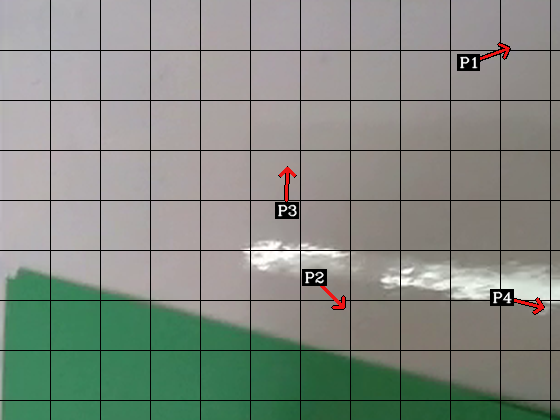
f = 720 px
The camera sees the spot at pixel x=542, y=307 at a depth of 0.076 m.
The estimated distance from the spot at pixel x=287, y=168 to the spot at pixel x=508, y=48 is 0.029 m.
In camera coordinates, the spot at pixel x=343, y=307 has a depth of 0.088 m.
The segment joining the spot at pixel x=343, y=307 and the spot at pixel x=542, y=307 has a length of 0.023 m.
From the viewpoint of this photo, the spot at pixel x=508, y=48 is 0.078 m away.
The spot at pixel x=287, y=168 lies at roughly 0.092 m from the camera.
